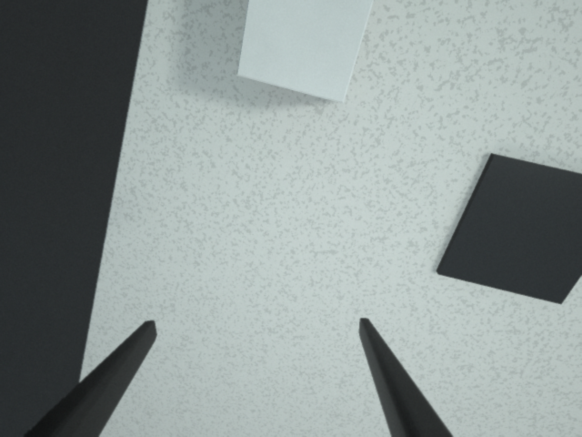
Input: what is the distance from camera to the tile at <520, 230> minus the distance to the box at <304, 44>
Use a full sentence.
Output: Seen from the camera, the tile at <520, 230> lies further off than the box at <304, 44> by about 8.9 cm.
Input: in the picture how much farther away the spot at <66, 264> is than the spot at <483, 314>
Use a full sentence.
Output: Measured from the camera, the spot at <66, 264> sits behind the spot at <483, 314> by 120.6 cm.
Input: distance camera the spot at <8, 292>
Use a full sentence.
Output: In this image, the depth of the spot at <8, 292> is roughly 161.5 cm.
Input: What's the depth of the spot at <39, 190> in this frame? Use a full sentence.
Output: Along the camera's viewing axis, the spot at <39, 190> is 134.8 cm out.
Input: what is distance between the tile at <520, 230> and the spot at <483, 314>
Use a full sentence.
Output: The tile at <520, 230> and the spot at <483, 314> sit about 9.0 cm from each other.
